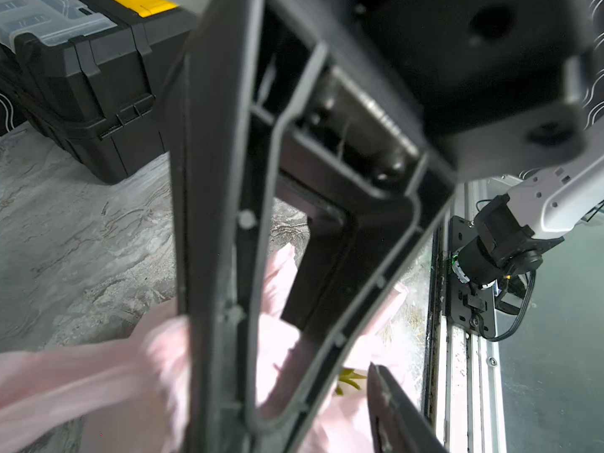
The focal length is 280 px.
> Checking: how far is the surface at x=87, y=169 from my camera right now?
~445 millimetres
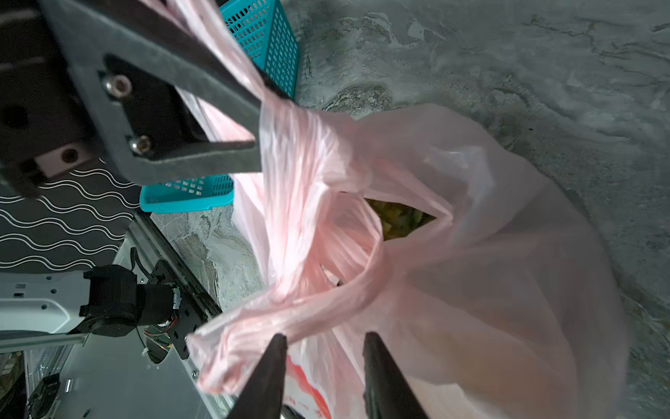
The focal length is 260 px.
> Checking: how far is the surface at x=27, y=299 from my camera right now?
~302 millimetres
